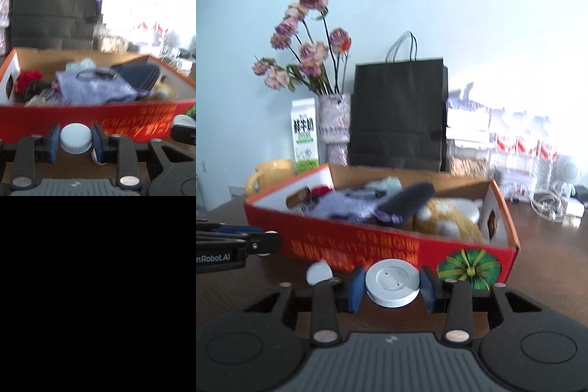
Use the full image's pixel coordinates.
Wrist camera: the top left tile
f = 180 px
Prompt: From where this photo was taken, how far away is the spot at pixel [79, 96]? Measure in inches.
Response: Looks like 9.2 in.

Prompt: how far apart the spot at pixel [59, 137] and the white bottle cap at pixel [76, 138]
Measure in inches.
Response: Estimated: 0.5 in.

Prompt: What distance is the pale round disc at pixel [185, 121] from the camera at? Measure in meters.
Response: The depth is 0.192 m.

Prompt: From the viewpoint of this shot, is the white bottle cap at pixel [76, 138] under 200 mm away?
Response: Yes

